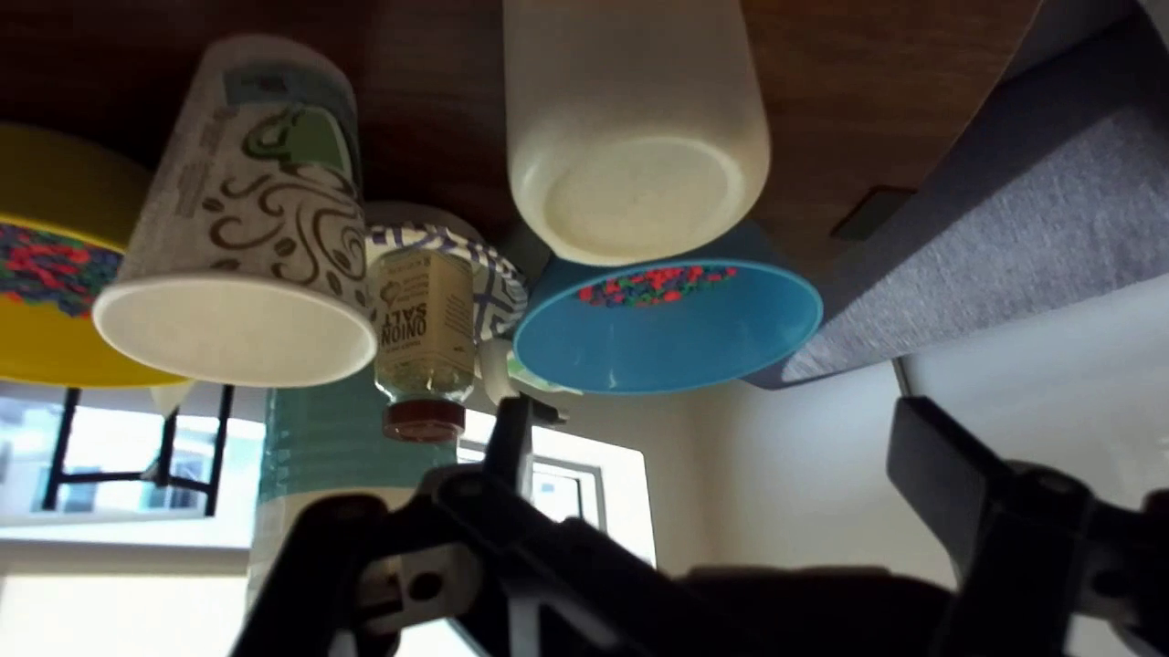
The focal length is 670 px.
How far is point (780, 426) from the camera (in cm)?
179.0
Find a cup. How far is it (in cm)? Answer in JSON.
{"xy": [233, 307], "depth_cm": 22.2}
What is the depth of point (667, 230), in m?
0.209
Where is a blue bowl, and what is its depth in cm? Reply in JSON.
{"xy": [691, 343], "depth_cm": 45.3}
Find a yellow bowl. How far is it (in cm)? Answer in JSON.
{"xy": [75, 185], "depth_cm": 27.9}
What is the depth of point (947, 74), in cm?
30.3
